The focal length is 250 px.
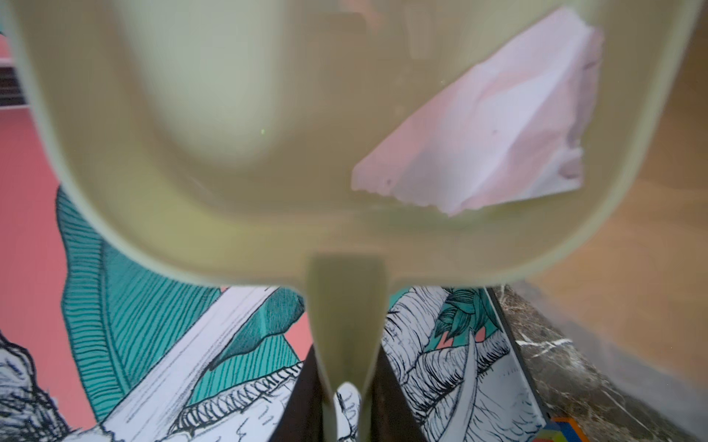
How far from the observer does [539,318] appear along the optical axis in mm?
345

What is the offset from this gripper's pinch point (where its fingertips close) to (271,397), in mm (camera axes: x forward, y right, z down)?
(216, -94, 164)

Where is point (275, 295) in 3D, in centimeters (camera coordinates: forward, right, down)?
(34.7, -9.9, 10.7)

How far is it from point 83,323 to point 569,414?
0.617m

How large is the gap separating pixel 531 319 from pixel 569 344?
46mm

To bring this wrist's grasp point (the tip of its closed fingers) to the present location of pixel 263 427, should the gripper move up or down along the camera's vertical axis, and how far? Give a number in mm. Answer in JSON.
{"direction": "down", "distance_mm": 191}

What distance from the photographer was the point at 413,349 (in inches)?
15.36

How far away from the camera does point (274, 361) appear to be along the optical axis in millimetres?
323

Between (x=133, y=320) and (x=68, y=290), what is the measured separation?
0.241 ft

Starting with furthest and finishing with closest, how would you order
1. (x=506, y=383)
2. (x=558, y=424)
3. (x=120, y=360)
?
(x=506, y=383) > (x=558, y=424) > (x=120, y=360)

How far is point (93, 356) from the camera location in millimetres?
268

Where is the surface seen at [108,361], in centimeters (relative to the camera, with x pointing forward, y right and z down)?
(27.1, -26.0, 15.2)

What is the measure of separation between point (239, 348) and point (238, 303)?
0.051m

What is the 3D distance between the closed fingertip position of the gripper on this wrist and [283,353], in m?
0.277

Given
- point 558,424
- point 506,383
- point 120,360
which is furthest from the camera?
point 506,383

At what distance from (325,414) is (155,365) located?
1.053 feet

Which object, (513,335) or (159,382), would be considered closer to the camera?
(159,382)

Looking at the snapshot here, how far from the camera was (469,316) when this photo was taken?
44.3 centimetres

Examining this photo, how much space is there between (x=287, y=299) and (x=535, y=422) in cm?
47.5

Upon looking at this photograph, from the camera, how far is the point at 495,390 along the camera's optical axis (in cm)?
41.8

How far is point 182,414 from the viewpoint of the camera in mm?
278

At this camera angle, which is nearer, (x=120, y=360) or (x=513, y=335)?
(x=120, y=360)

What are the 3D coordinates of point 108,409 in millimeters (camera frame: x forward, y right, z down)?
(261, -250, 193)

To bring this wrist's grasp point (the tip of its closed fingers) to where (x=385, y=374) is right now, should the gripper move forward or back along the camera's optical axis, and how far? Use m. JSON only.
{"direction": "back", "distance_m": 0.019}

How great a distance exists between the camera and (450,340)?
41.7 centimetres

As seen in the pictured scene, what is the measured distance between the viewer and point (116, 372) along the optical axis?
0.271 m
